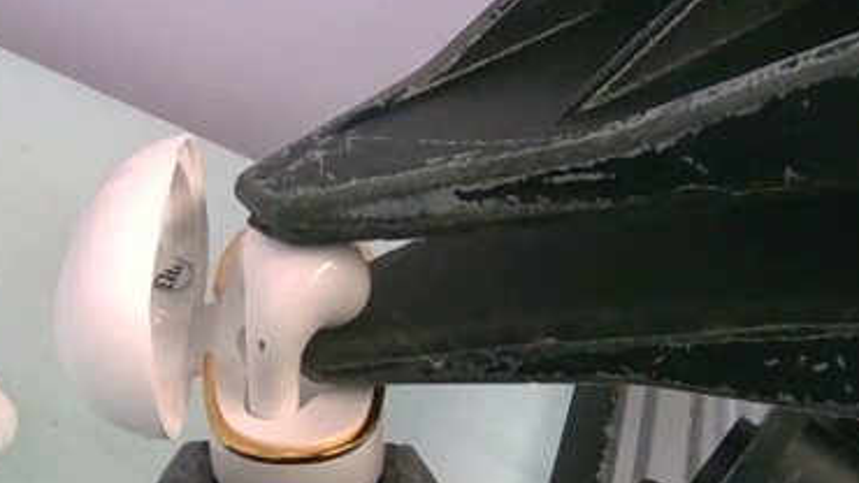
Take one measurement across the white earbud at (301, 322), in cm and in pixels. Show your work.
Physical span: about 1.2 cm
Edges: (245, 325), (347, 321)
Span in the image = sqrt((347 - 245)^2 + (325 - 321)^2) = 102 px
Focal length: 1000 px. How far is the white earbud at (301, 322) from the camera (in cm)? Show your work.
Depth = focal length * physical span / span in the image = 1000 * 1.2 / 102 = 11.8 cm
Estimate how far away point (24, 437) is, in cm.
45.3
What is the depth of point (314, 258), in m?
0.11
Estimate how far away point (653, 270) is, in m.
0.11
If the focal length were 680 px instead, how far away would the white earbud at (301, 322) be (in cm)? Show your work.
Depth = focal length * physical span / span in the image = 680 * 1.2 / 102 = 8.0 cm
